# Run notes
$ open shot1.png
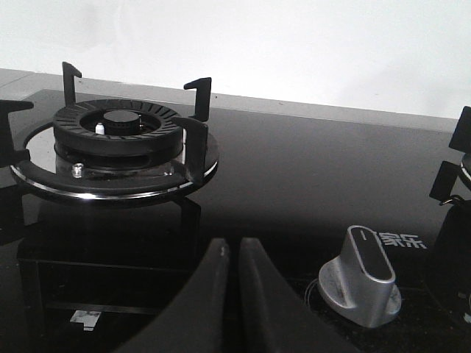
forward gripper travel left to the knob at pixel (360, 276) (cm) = 5
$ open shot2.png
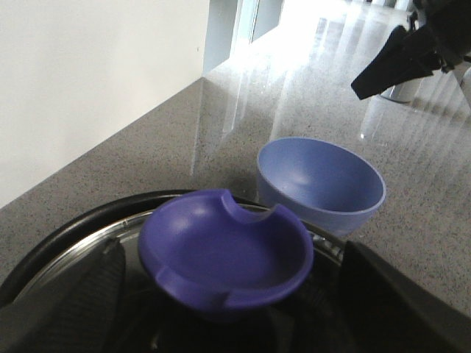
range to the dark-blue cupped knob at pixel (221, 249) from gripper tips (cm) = 2
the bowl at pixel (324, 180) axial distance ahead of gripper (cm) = 35
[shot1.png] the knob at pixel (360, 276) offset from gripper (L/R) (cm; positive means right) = 6
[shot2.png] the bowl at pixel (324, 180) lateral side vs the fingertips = right
